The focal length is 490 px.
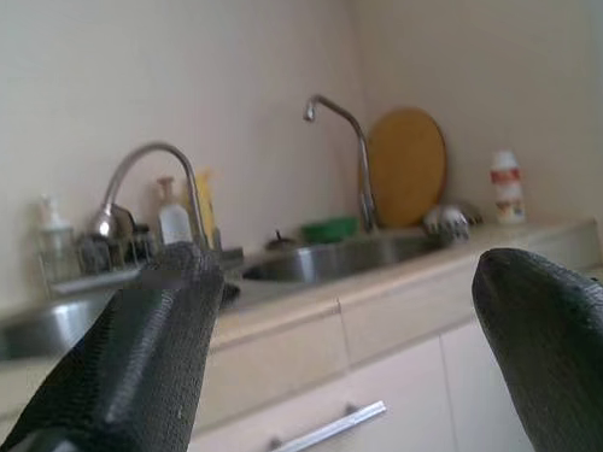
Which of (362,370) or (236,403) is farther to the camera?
(362,370)

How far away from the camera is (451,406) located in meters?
0.652

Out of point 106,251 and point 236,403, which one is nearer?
point 236,403

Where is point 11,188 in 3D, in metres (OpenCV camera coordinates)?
(-0.494, -0.064, 0.859)

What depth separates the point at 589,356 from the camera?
64 mm

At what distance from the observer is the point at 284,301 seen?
603 millimetres

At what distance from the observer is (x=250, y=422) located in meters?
0.505

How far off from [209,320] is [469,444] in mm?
678

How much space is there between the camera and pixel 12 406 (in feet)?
1.279

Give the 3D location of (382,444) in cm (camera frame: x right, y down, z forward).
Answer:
(9.7, 25.9, 59.1)

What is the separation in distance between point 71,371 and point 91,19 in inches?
39.86

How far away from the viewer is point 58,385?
63mm

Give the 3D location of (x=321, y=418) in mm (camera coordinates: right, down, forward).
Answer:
(22, 212, 549)

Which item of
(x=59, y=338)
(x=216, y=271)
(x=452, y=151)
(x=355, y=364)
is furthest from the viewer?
(x=452, y=151)

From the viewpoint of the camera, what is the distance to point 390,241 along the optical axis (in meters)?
0.997

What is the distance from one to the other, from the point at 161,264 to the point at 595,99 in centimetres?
90.4

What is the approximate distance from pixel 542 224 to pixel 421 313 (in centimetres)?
35.4

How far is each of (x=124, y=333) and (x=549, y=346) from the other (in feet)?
0.201

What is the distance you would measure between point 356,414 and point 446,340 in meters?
0.170

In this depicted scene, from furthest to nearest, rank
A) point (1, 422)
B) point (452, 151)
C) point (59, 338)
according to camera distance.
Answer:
point (452, 151)
point (59, 338)
point (1, 422)

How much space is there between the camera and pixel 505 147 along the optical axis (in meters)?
0.933

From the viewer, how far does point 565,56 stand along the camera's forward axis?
0.819 metres

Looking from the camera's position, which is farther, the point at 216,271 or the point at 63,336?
the point at 63,336
